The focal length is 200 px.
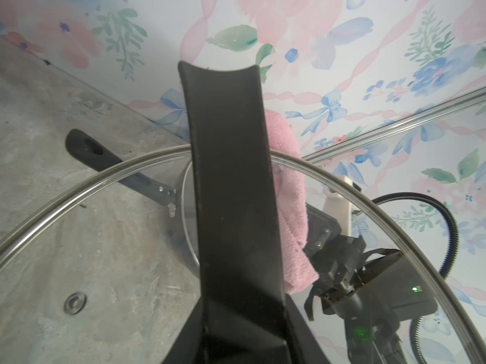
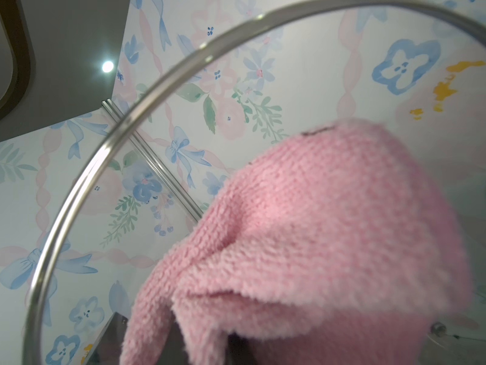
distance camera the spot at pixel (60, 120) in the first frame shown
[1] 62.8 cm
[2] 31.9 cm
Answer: 2
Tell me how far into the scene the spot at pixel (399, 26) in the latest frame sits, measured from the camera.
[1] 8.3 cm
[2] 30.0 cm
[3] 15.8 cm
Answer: 2
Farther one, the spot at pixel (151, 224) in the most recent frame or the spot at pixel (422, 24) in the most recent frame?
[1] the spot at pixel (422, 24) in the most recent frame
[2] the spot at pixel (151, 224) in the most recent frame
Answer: 2
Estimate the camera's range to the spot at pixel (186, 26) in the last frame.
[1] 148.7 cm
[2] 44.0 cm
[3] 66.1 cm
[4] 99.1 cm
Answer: 2
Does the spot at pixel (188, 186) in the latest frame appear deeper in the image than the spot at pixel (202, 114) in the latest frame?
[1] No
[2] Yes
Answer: 2
